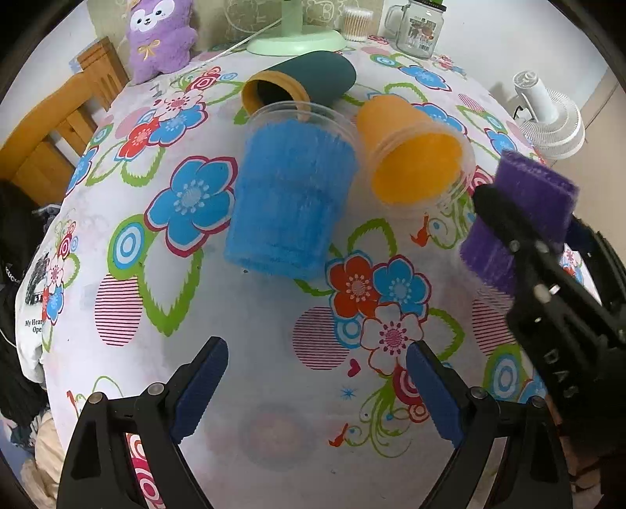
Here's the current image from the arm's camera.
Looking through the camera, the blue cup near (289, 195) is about 10.2 cm away.
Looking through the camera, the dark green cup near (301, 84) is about 14.3 cm away.
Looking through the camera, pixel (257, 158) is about 10.5 cm away.
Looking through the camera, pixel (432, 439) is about 11.7 cm away.
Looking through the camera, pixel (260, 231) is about 10.1 cm away.
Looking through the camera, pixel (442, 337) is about 13.9 cm away.
